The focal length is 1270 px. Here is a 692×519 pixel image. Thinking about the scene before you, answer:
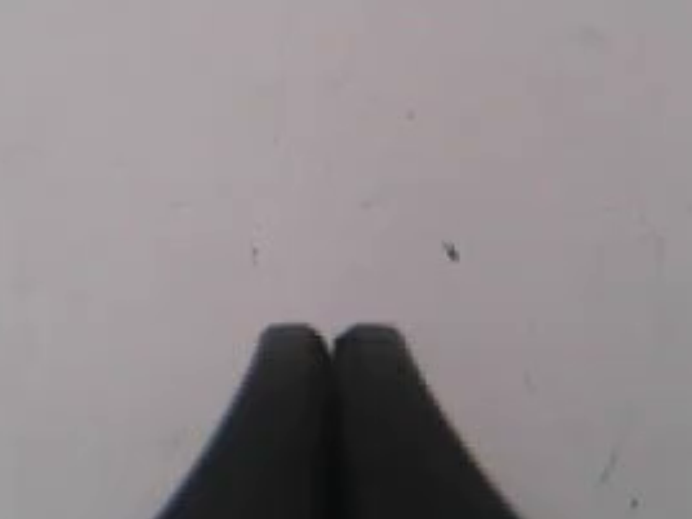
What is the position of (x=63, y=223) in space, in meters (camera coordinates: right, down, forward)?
(-0.062, -0.008, 0.277)

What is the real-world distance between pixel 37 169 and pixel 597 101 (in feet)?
0.467

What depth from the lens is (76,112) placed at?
29.7 centimetres

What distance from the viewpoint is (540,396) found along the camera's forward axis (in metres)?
0.272

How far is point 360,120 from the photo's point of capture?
311 mm

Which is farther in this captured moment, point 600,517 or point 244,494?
point 600,517

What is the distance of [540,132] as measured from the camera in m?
0.317

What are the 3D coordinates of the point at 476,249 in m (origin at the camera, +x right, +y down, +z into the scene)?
(0.030, -0.003, 0.293)

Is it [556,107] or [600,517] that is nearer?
[600,517]

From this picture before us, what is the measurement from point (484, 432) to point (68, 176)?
10.7cm

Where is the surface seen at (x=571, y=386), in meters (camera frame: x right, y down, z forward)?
(0.047, 0.026, 0.275)

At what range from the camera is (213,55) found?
1.036 ft

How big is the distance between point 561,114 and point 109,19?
0.118 m

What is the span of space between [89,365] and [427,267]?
0.255 feet

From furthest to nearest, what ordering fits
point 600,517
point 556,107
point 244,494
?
point 556,107 → point 600,517 → point 244,494

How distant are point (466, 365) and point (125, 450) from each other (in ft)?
0.239

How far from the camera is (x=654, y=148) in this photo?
0.321 metres

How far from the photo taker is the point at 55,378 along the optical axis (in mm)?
255

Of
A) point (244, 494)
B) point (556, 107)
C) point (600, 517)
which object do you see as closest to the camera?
point (244, 494)

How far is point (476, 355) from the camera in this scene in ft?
0.903

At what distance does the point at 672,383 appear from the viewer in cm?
28.0

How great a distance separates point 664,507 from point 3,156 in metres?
0.159
